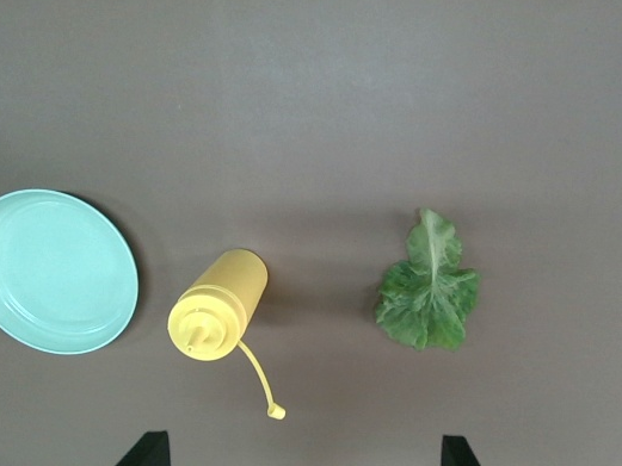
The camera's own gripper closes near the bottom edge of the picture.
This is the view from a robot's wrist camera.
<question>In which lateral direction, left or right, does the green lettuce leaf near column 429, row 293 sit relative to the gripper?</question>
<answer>right</answer>
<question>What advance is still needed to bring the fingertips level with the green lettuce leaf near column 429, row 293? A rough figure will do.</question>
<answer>37 cm</answer>
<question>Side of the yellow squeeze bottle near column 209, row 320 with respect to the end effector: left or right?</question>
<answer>left</answer>
